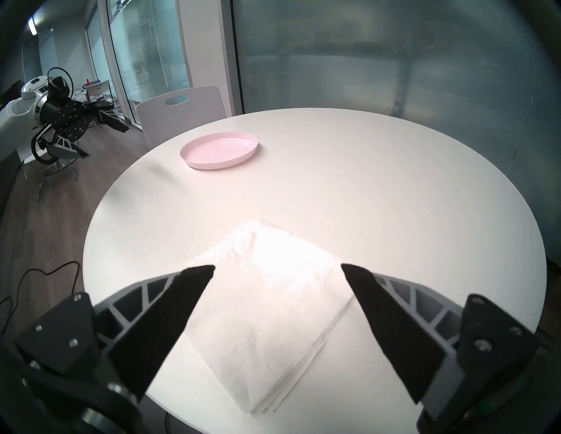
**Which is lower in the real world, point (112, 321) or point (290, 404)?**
point (290, 404)

